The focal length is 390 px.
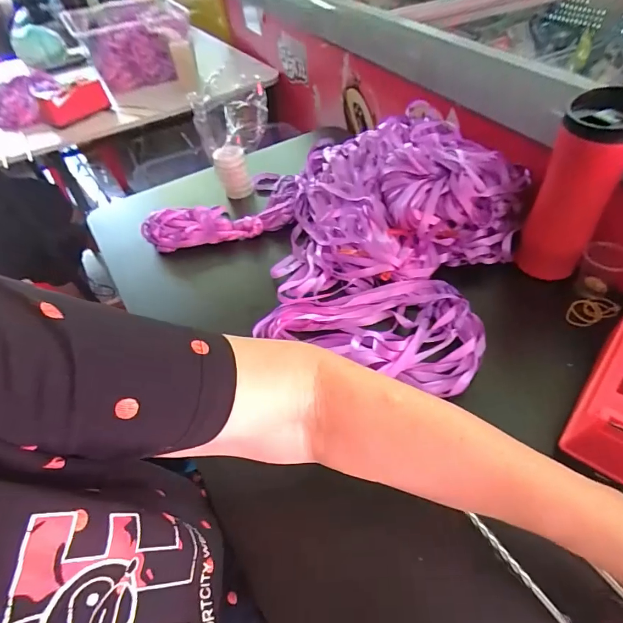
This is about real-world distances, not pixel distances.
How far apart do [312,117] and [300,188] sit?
702 millimetres

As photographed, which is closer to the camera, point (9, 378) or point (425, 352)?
point (9, 378)

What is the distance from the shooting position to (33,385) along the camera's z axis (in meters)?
0.170

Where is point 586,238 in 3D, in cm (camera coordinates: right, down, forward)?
(31.2, -8.3, 41.3)

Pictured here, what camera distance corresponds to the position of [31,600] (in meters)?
0.166

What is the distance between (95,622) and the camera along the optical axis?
0.190 m

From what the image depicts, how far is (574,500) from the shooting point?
0.203 meters

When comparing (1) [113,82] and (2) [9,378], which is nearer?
(2) [9,378]

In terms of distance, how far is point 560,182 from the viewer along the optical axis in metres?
0.383

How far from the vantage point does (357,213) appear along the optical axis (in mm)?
525

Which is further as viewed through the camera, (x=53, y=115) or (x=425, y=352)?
(x=53, y=115)

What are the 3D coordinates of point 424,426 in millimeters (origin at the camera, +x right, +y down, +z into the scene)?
(69, 69, 224)

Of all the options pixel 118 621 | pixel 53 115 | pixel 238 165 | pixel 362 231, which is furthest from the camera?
pixel 53 115

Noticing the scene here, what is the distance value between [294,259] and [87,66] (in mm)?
1427

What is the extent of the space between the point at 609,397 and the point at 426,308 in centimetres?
20.3

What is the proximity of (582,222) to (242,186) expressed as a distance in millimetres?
490

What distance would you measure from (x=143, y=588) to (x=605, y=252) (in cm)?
52.0

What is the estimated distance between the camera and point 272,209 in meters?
0.608

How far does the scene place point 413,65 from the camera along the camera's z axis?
82.9cm

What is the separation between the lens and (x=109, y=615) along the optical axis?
197 mm

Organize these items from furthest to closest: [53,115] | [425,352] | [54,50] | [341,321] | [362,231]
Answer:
1. [54,50]
2. [53,115]
3. [362,231]
4. [341,321]
5. [425,352]

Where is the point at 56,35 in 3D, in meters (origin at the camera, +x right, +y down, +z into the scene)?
(-0.963, -1.062, 1.668)

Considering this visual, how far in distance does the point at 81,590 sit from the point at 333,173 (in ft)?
1.740
